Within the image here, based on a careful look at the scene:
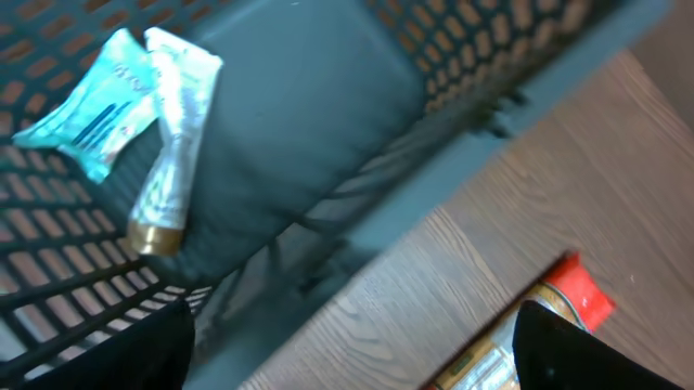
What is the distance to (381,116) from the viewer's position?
40.6 cm

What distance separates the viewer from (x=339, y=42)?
0.41m

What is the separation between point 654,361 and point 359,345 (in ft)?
1.30

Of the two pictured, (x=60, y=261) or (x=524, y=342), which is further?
(x=60, y=261)

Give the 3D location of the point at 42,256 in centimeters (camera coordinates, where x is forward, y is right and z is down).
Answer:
(23.3, -20.4, 4.0)

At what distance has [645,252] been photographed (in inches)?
18.84

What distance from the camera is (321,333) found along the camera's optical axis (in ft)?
1.32

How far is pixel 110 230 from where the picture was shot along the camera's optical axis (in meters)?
0.33

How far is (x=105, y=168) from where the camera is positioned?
346 millimetres

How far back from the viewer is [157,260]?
0.35 meters

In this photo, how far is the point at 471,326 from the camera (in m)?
0.43

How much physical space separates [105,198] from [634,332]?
2.158ft

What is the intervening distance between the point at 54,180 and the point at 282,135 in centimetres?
21.0

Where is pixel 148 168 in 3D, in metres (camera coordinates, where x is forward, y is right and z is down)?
(0.363, -0.207, -0.028)

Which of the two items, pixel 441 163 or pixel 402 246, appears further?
pixel 402 246

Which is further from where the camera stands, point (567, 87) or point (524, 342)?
point (567, 87)

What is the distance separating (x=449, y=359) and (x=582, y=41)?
372 mm

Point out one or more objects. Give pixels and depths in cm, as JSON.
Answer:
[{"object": "white tube", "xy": [174, 119], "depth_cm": 31.9}, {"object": "teal-and-white pouch", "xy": [93, 98], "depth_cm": 31.1}]
